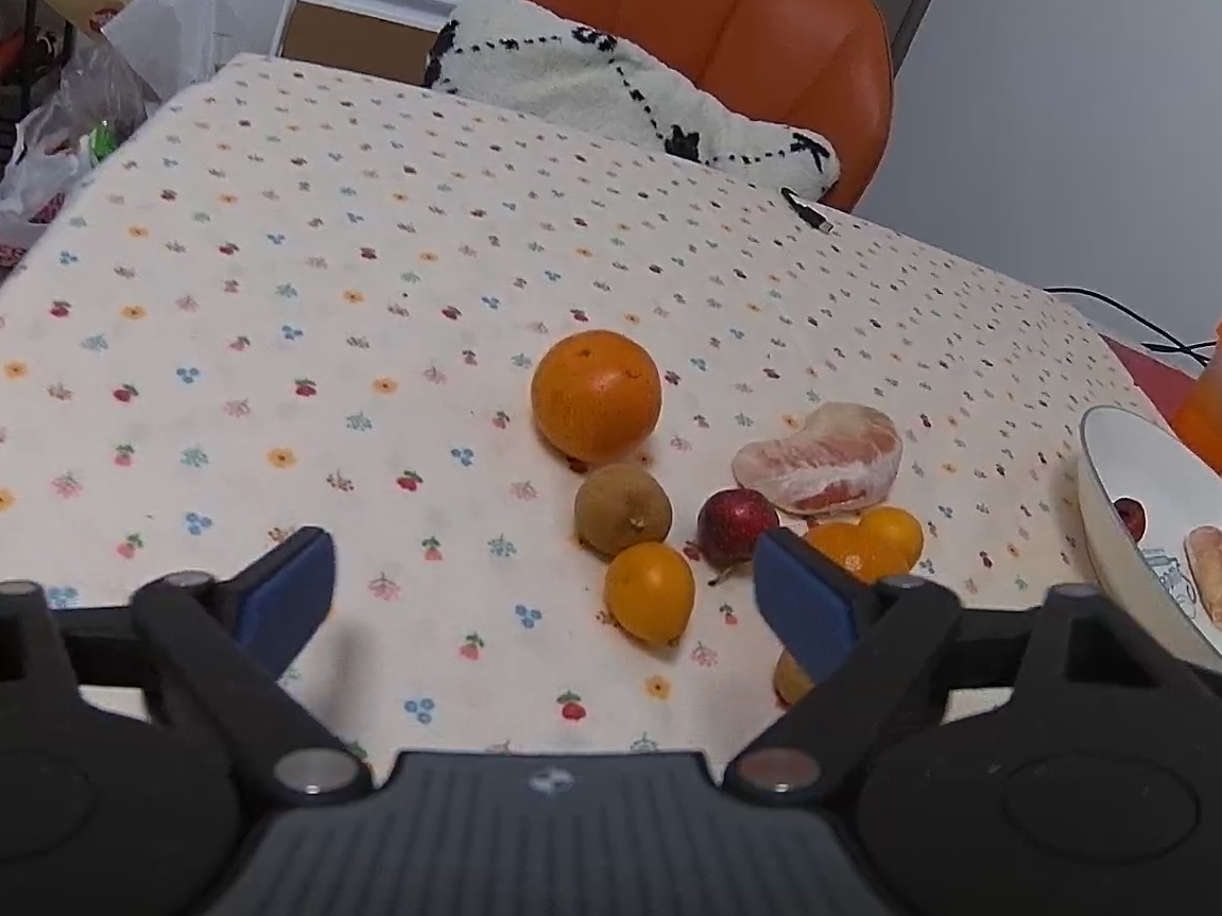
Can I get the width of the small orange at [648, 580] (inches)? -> About 0.9 inches across.
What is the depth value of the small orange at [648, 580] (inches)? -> Roughly 7.7 inches from the viewpoint.
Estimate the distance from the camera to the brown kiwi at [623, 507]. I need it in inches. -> Looks like 8.3 inches.
